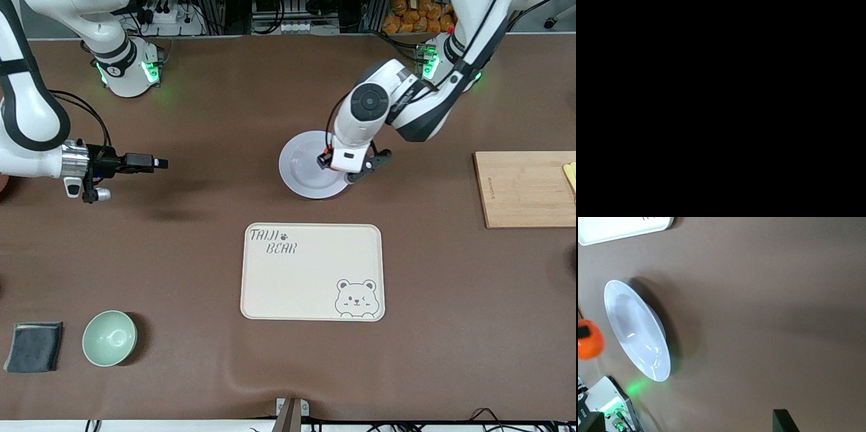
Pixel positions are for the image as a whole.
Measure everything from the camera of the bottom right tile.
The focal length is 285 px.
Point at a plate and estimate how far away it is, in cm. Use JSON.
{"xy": [637, 331], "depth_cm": 60.7}
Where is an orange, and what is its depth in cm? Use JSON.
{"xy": [586, 340], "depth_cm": 52.4}
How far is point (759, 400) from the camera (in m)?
0.41
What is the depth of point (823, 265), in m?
0.25
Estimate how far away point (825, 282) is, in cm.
25.6
